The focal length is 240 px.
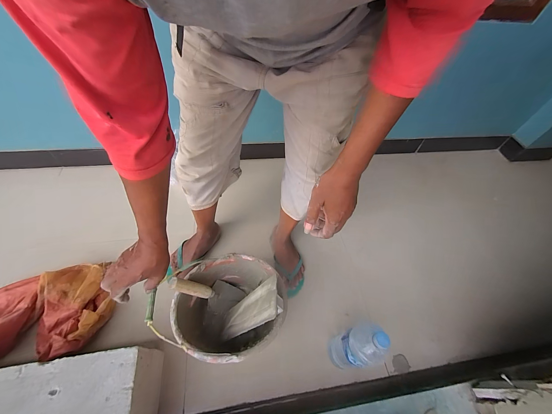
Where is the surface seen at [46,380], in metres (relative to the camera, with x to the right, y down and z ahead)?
(-0.482, 0.364, 0.498)

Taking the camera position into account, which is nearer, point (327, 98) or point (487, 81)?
point (327, 98)

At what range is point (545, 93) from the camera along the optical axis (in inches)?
47.52

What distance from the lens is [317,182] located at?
414 mm

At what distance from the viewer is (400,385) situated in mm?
730

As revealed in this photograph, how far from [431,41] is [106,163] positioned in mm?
1571

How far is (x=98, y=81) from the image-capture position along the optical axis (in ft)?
0.862

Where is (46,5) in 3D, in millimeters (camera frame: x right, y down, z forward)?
(-187, -165, 194)

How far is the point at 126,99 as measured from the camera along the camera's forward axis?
0.292 metres

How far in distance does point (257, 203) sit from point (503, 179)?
149.3 centimetres

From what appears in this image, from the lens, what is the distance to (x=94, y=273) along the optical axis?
773mm

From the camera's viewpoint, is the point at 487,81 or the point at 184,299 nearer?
the point at 184,299

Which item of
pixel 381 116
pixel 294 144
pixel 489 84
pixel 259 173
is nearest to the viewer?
pixel 381 116

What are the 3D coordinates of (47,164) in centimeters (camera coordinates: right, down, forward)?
(-125.4, -23.2, 130.1)

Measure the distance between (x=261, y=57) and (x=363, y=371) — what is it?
85.6cm

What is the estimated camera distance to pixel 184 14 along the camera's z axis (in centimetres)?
23.0

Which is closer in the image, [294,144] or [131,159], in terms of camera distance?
[131,159]

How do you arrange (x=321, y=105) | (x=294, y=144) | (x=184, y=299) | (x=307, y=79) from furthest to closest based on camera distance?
(x=184, y=299) > (x=294, y=144) > (x=321, y=105) > (x=307, y=79)

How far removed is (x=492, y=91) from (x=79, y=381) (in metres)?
2.158

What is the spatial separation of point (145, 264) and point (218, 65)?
38.6 centimetres

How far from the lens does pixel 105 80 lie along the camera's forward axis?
263 millimetres

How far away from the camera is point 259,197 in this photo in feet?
3.363

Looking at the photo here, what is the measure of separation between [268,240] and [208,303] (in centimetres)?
34.4
